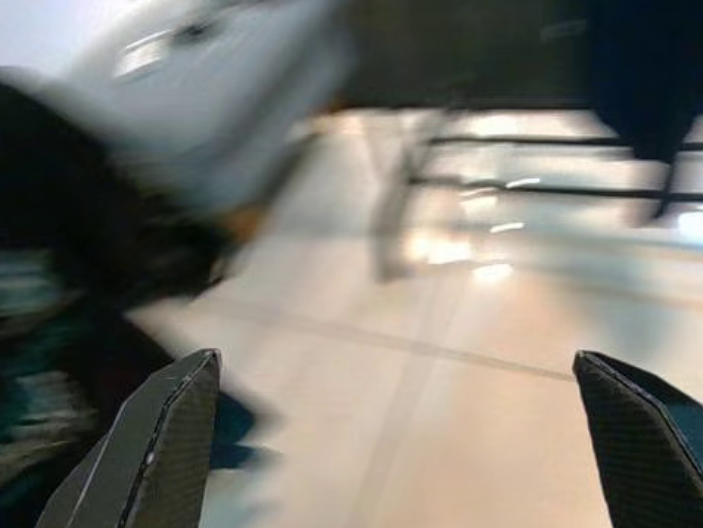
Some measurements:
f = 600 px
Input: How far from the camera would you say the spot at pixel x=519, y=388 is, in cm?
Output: ~84.8 cm
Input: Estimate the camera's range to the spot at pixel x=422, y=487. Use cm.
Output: ~81.2 cm
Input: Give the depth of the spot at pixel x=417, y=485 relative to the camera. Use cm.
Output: ~81.6 cm
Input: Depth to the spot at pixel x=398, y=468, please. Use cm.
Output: ~83.7 cm
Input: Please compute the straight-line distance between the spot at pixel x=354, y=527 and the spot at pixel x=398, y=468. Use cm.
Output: ~10.2 cm
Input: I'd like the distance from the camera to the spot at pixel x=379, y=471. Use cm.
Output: ~84.4 cm
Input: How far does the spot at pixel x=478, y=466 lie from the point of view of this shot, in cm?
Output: ~80.4 cm
